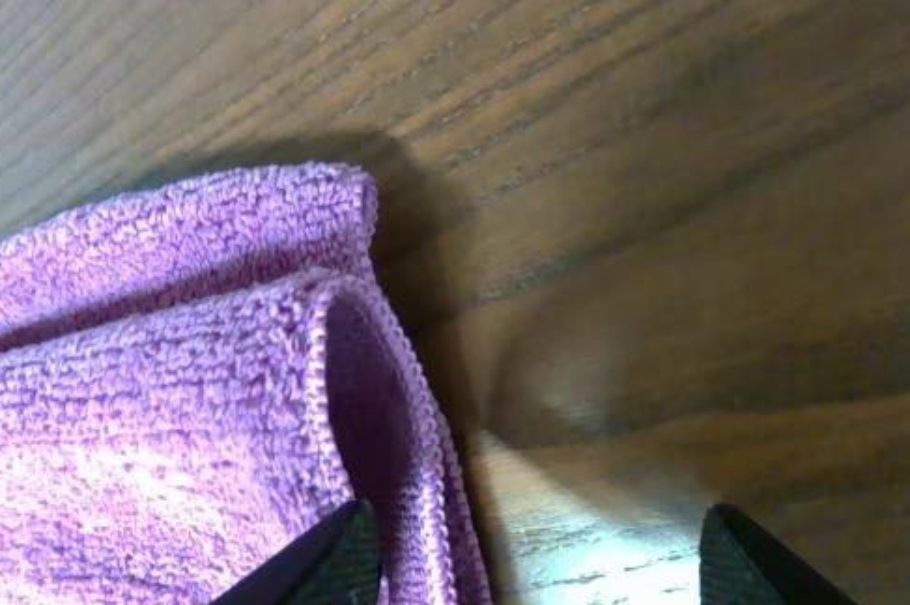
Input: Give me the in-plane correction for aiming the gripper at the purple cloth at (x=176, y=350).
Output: left by 66 mm, up by 22 mm
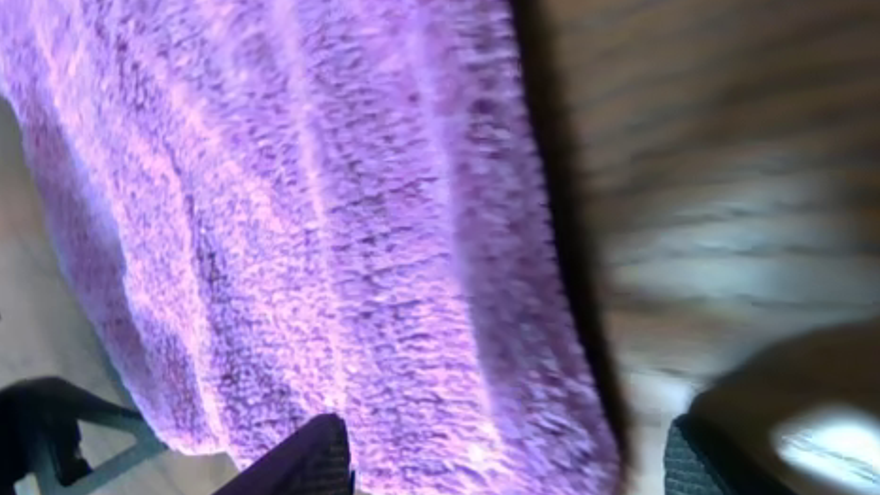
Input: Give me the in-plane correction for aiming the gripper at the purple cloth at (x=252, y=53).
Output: left by 58 mm, up by 51 mm
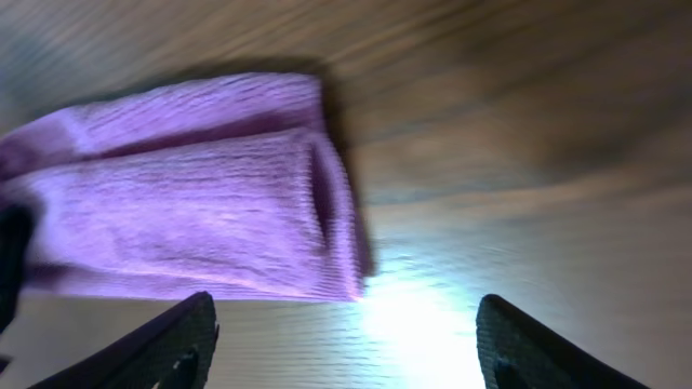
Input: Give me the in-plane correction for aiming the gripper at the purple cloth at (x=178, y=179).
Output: left by 74 mm, up by 11 mm
